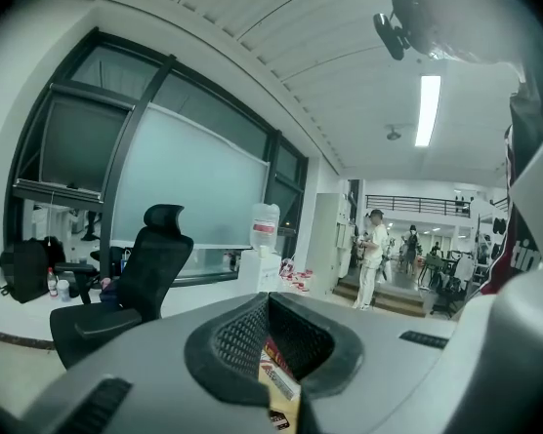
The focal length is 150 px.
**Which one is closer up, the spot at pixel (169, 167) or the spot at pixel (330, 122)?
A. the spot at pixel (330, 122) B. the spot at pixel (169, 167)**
B

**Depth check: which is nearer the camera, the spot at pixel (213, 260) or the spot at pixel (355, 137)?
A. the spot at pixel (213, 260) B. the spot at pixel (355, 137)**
A

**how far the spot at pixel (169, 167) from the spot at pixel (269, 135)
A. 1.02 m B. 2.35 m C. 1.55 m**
C

